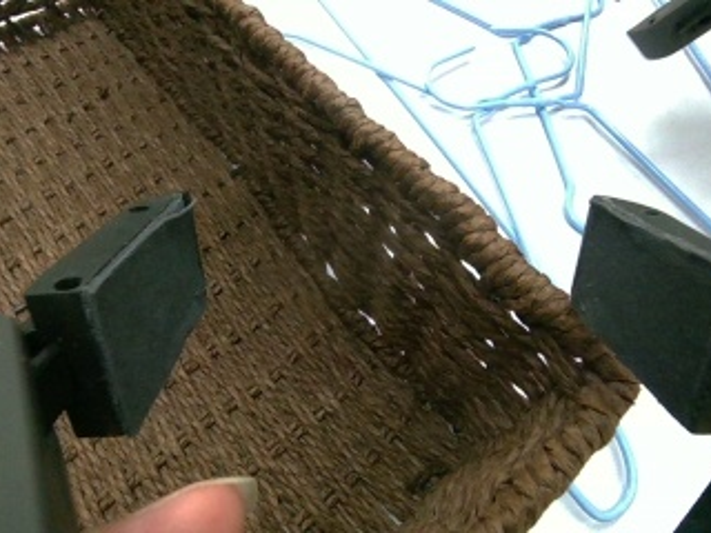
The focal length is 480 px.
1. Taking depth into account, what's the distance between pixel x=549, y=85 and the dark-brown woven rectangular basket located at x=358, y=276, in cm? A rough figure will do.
21
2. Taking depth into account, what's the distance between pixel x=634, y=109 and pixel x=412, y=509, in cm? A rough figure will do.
28
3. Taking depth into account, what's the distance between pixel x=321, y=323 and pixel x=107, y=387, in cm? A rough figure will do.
15
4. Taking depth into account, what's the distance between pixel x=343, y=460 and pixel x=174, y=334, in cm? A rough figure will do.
13
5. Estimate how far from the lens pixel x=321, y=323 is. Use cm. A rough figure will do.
22
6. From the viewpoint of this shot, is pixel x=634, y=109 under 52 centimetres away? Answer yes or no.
Yes
